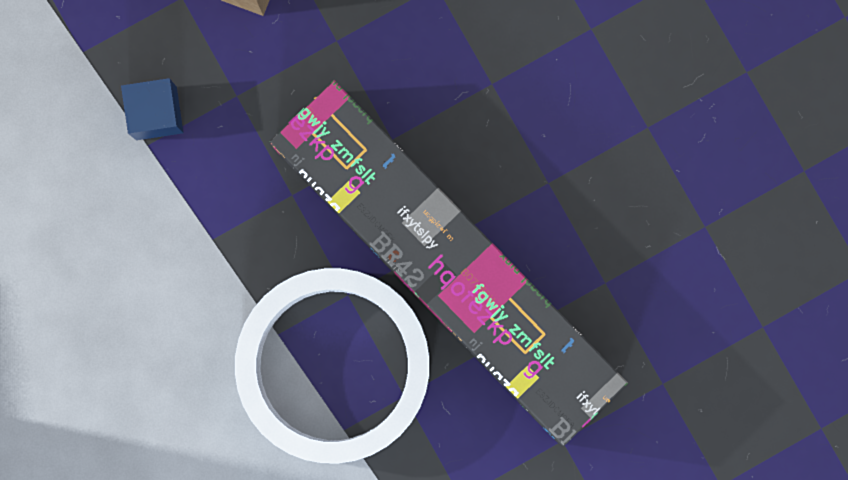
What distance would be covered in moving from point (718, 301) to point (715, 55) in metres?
0.128

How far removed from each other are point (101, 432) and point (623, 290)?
27.7cm

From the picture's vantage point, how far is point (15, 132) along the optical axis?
852mm

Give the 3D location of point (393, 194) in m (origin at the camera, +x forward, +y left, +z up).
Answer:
(0.811, 0.015, 0.022)

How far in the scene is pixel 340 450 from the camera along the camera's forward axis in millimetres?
815

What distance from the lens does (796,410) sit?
842 mm

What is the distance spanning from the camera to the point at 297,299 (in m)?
0.830

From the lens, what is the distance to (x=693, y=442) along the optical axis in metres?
0.840

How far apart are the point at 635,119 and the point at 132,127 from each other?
258mm

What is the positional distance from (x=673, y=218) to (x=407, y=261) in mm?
144

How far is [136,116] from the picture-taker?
0.827 m

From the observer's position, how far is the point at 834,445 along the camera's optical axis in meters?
0.840

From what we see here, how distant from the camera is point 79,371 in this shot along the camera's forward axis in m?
0.842

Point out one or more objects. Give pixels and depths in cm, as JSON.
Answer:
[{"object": "box", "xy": [448, 263], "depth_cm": 80.9}]

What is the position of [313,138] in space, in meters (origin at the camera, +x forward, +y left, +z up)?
(0.813, 0.055, 0.050)
